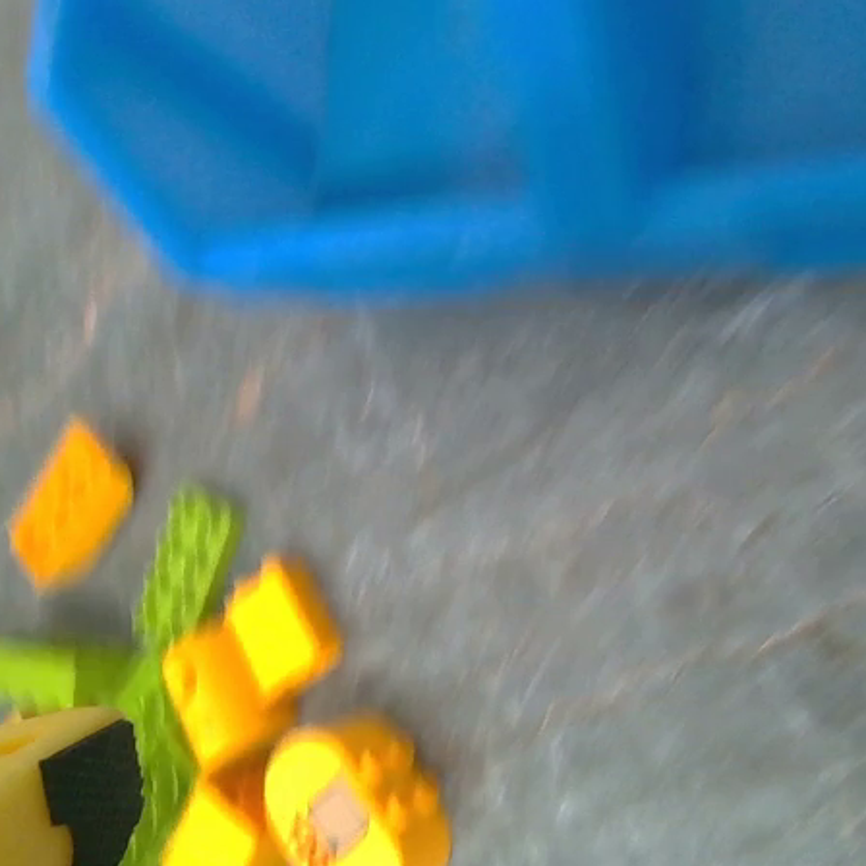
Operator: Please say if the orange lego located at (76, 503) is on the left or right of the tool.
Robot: Left.
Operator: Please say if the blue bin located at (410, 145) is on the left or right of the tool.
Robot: Left.
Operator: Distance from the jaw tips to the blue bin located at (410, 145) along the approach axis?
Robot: 24.4 centimetres.
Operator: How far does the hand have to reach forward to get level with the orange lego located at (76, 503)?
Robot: 21.2 centimetres.
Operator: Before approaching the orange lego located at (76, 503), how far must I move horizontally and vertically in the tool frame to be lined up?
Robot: Left 18.5 centimetres, down 8.6 centimetres.
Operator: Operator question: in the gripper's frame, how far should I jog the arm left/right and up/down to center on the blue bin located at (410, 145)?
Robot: Left 3.7 centimetres, up 5.4 centimetres.
